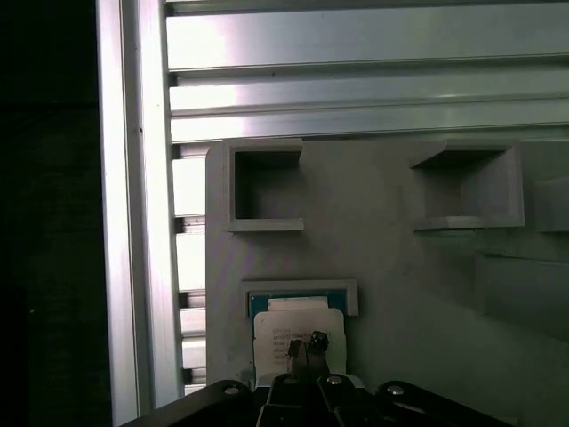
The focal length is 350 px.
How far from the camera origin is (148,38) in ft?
0.63

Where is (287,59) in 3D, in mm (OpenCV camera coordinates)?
(2, -88, 194)

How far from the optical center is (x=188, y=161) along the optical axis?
19.0 cm

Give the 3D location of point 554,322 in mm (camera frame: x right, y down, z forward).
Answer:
(106, 41, 137)

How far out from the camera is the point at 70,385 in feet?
3.24

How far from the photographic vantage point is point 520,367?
0.18 m

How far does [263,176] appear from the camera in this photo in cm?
18.6

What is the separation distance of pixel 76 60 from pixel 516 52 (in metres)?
1.15

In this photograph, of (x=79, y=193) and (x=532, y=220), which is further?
(x=79, y=193)

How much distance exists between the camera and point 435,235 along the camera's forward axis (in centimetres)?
18.5

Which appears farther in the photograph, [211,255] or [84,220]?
[84,220]

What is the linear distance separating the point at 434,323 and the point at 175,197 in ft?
0.50

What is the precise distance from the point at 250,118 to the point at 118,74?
0.247ft

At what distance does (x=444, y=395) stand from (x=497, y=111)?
0.16 meters

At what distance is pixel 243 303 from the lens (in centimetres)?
16.8

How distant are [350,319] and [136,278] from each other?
4.52 inches

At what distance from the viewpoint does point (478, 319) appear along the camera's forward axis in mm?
184

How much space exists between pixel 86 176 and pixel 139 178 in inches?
37.85

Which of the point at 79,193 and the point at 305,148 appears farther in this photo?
the point at 79,193

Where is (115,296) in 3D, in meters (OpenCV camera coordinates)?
(-0.089, 0.041, 0.184)

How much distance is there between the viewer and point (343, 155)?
18.7 cm
